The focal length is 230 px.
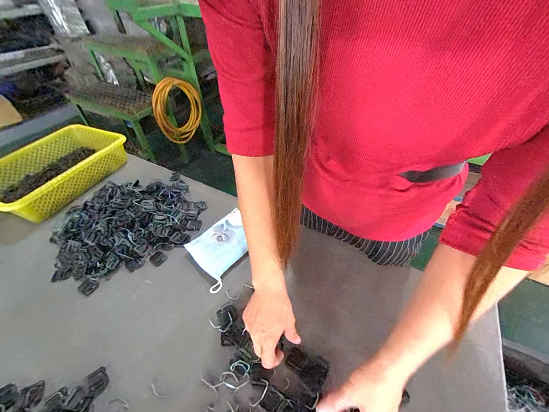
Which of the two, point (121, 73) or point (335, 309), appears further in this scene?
point (121, 73)

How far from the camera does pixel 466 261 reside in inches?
9.78

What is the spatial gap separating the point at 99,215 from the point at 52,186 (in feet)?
0.60

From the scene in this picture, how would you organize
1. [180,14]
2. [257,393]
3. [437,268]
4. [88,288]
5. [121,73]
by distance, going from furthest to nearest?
[121,73]
[180,14]
[88,288]
[257,393]
[437,268]

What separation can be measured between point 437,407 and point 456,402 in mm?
32

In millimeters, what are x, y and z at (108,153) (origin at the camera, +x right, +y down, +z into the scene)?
(-506, -158, 708)

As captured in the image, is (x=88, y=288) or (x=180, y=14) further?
(x=180, y=14)

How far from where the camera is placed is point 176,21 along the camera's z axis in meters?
1.39

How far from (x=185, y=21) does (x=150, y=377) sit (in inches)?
70.15

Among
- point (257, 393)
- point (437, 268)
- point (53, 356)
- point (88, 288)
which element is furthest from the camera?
point (88, 288)

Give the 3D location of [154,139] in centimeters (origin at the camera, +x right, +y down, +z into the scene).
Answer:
(-75.1, -41.7, 146.0)

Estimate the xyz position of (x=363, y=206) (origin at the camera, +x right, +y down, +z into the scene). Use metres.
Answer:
(0.140, 0.000, 0.365)

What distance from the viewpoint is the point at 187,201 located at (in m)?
0.65

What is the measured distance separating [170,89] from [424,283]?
1620 mm

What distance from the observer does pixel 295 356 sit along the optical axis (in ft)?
1.30

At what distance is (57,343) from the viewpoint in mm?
414

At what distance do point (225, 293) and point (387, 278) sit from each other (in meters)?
0.34

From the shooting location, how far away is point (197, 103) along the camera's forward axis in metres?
1.65

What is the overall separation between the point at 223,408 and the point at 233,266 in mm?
234

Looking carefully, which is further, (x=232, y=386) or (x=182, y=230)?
(x=182, y=230)

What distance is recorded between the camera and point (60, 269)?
1.649ft

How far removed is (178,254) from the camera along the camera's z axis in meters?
0.54

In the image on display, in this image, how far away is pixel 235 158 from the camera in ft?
1.11
